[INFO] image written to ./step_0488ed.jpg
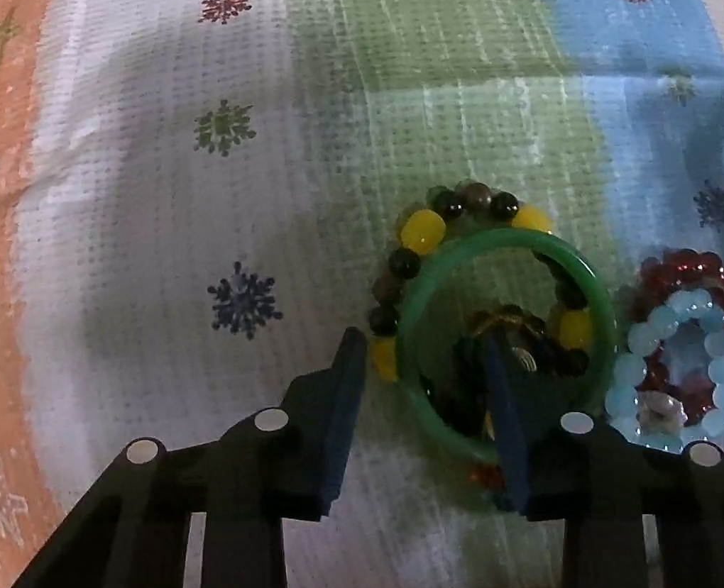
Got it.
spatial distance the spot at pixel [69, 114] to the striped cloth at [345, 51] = 112 mm.
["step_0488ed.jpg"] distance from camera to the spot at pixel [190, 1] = 137 mm.
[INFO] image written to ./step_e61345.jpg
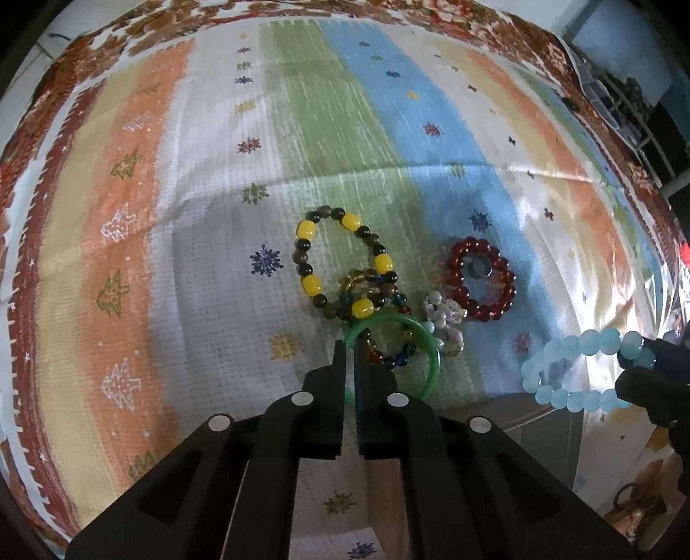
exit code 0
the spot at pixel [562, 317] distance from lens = 210 mm.
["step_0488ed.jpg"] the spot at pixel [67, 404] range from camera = 124 mm.
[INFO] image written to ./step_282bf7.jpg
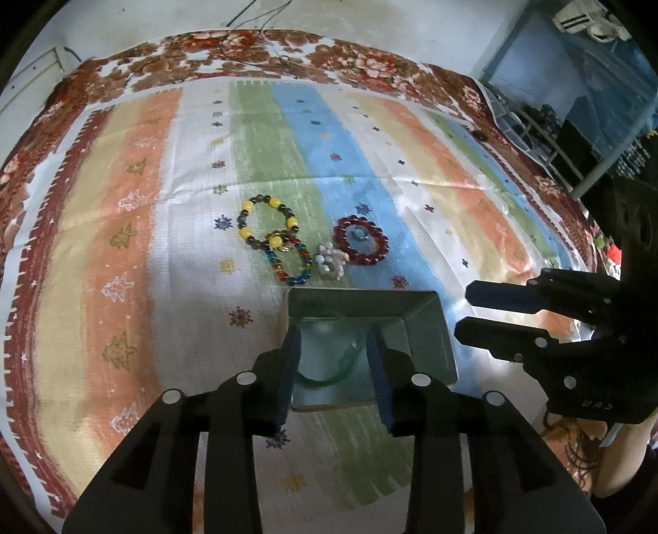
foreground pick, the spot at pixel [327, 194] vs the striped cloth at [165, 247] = The striped cloth at [165, 247].
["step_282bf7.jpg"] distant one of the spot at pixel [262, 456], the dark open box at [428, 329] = The dark open box at [428, 329].
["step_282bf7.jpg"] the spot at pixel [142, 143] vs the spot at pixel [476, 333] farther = The spot at pixel [142, 143].
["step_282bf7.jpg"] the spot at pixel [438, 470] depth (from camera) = 42 mm.
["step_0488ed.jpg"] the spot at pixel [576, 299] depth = 131 mm.
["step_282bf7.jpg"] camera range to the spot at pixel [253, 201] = 300 mm.
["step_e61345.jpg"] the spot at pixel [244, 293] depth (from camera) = 167 mm.
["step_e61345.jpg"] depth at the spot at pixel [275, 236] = 183 mm.
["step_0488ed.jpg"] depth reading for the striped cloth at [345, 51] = 138 mm.
